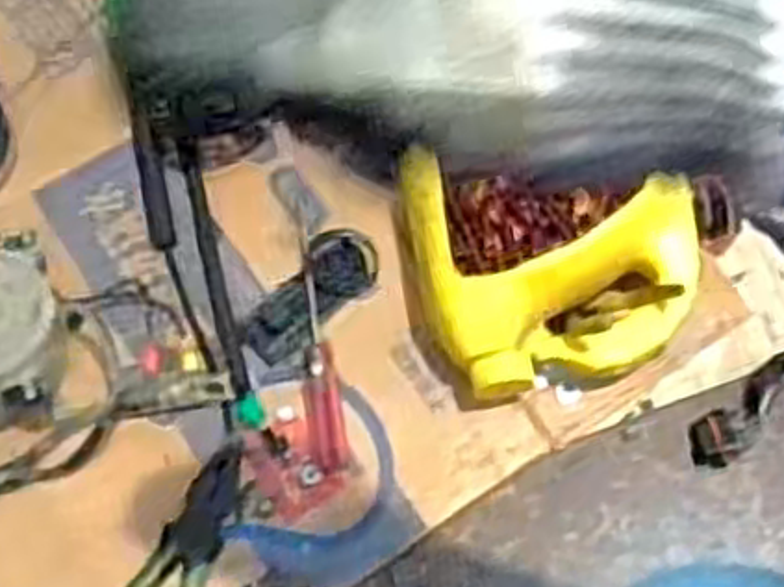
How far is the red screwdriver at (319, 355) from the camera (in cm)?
82.1
